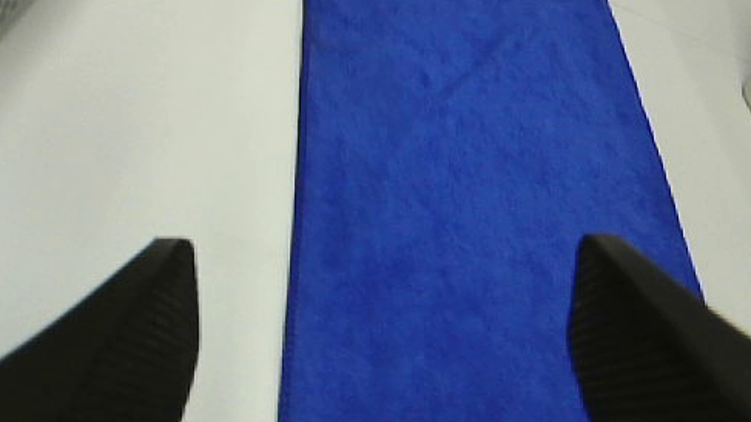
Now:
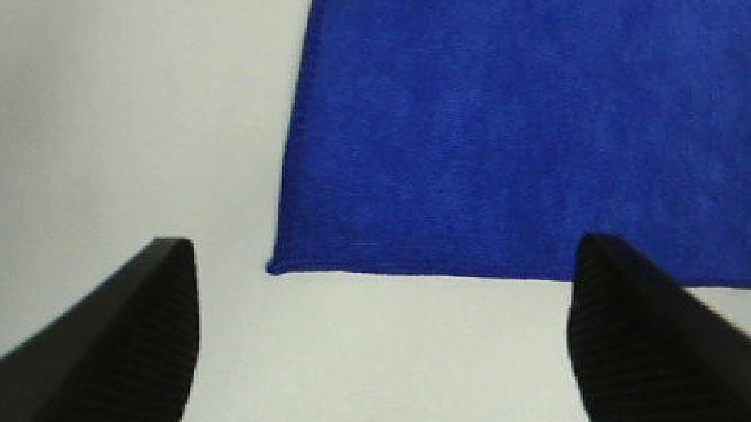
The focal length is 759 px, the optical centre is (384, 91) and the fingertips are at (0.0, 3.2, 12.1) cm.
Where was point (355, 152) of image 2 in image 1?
[331, 408]
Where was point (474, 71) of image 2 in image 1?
[416, 342]
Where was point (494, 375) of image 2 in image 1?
out of view
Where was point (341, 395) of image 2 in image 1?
out of view
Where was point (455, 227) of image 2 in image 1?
out of view
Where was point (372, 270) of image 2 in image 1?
out of view
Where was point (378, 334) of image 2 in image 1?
out of view
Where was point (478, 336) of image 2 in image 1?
out of view
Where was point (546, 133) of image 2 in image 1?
[487, 389]
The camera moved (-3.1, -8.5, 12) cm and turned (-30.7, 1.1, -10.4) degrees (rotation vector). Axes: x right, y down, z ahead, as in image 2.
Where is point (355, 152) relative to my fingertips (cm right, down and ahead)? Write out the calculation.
Same point in image 1: (331, 408)
Lens distortion: small
Without the rotation = (331, 408) rotated by (30.7, -1.1, 10.4) degrees = (303, -29)
Disparity in y = -29 - 152 = -181 px
Pixels from centre = -29 - 91 = -120 px
Depth = (focal length · move down - pixels from centre · move ahead) / disparity = (759 · (-8.5) - (-120) · 12) / (-181) = (-6451.5 - (-1440)) / (-181) = -5011.5 / (-181) = 27.7 cm
Right of the camera = (x - centre x) · depth / focal length = (355 - 384) · 27.7 / 759 = -1.1 cm
Down from the camera = (y - centre y) · depth / focal length = (152 - 91) · 27.7 / 759 = 2.2 cm
From the fingertips = (right, down, depth) - fingertips = (-1.1, 2.2, 27.7) - (0.0, 3.2, 12.1) = (-1.1, -1.0, 15.6) cm
Between the fingers? no
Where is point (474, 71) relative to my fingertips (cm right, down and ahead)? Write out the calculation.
Same point in image 1: (416, 342)
Lens distortion: small
Without the rotation = (416, 342) rotated by (30.7, -1.1, 10.4) degrees = (393, -73)
Disparity in y = -73 - 71 = -144 px
Pixels from centre = -73 - 91 = -164 px
Depth = (focal length · move down - pixels from centre · move ahead) / disparity = (759 · (-8.5) - (-164) · 12) / (-144) = (-6451.5 - (-1968)) / (-144) = -4483.5 / (-144) = 31.1 cm
Right of the camera = (x - centre x) · depth / focal length = (474 - 384) · 31.1 / 759 = 3.7 cm
Down from the camera = (y - centre y) · depth / focal length = (71 - 91) · 31.1 / 759 = -0.8 cm
From the fingertips = (right, down, depth) - fingertips = (3.7, -0.8, 31.1) - (0.0, 3.2, 12.1) = (3.7, -4.0, 19.0) cm
Between the fingers? no
